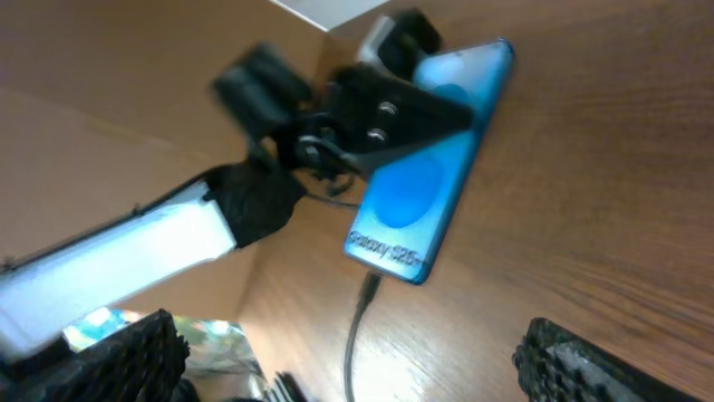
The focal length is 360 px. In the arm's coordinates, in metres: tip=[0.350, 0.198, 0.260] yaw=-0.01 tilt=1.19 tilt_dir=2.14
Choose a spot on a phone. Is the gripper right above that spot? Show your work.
Phone: pixel (415, 188)
Going straight down, the gripper lands at: (688, 363)
Error right in the image ≈ -0.051 m
Error up in the image ≈ 0.091 m
Image right, in the arm's axes = (cos(yaw), sin(yaw)) = (cos(-0.01), sin(-0.01)) = (1.000, -0.010)
Image up, in the arm's axes = (-sin(yaw), cos(yaw)) = (0.010, 1.000)
Move = error right · image right + error up · image up = -0.051 · (1.000, -0.010) + 0.091 · (0.010, 1.000) = (-0.050, 0.092) m
Goal = tip + move = (0.350, 0.198) + (-0.050, 0.092) = (0.300, 0.290) m
Length of the move = √((-0.050)² + 0.092²) = 0.105 m
Lined up (within 0.02 m)? 0.105 ≥ 0.02, so no
